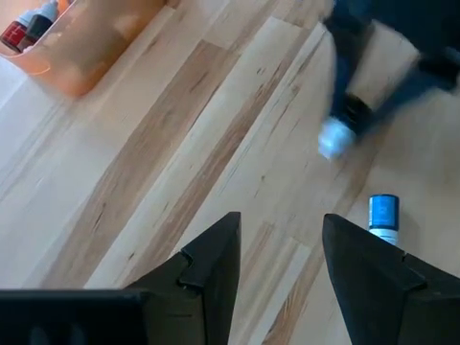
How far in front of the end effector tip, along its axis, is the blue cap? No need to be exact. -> 9cm.
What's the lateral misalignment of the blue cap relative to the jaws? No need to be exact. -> It comes to 7cm right.
